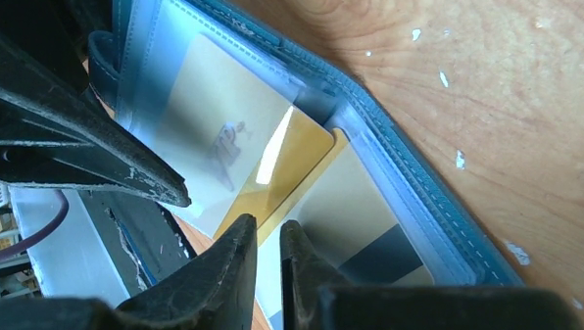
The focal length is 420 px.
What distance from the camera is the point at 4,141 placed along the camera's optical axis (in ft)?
0.47

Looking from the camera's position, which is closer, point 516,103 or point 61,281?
point 516,103

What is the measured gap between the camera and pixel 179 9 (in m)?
0.13

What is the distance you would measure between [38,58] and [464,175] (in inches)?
6.24

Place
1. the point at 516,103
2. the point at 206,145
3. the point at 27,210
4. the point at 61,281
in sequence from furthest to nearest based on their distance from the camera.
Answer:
the point at 27,210
the point at 61,281
the point at 206,145
the point at 516,103

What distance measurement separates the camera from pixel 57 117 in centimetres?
12.6

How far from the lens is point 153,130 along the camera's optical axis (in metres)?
0.16

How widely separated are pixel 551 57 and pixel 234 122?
3.58 inches

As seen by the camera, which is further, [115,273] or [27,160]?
[115,273]

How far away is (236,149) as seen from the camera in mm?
146

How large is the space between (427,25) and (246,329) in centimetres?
9.6

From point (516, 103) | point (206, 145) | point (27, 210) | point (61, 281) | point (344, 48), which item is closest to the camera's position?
point (516, 103)

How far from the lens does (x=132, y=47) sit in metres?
0.14

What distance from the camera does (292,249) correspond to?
4.34 inches

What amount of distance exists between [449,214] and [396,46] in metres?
0.05

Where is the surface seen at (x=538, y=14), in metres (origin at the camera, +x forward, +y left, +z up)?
(0.089, -0.052, 0.032)

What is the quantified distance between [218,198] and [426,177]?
8.5cm

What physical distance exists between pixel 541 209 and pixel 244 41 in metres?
0.09

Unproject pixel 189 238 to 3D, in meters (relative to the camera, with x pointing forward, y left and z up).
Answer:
(0.239, 0.059, -0.042)

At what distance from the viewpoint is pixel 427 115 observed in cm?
11.3

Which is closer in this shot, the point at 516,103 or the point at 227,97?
the point at 516,103

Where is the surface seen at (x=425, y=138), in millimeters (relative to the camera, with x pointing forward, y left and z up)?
(115, -36, 7)

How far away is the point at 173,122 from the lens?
0.513 feet
